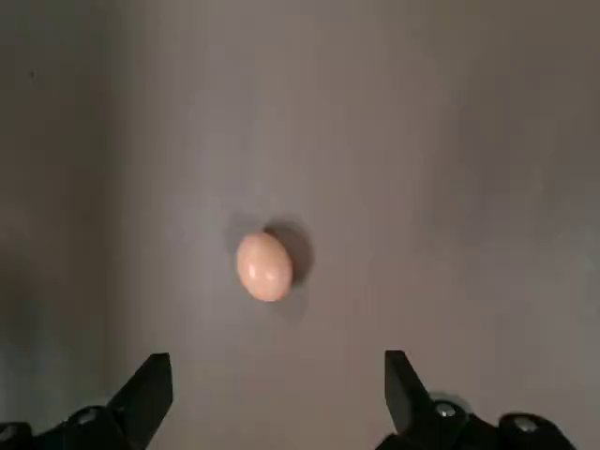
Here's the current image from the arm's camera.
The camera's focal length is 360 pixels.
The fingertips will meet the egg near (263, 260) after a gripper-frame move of 2.0 centimetres to the left, 1.5 centimetres up and 12.5 centimetres forward.
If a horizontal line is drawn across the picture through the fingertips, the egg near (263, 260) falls above it.
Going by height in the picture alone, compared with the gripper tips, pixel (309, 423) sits lower.
